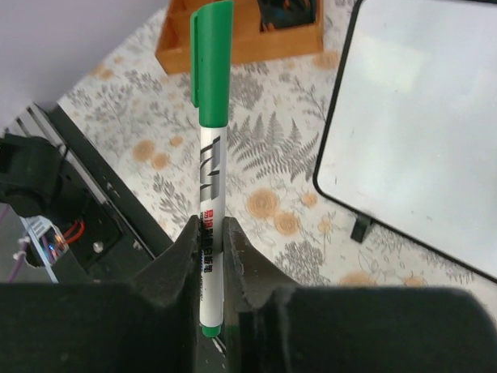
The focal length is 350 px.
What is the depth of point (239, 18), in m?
0.582
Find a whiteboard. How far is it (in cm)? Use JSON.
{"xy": [438, 154], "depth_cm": 29.1}
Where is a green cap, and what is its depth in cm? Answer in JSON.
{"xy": [211, 19], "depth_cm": 11.4}
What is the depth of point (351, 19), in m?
0.297
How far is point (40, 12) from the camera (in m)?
0.624
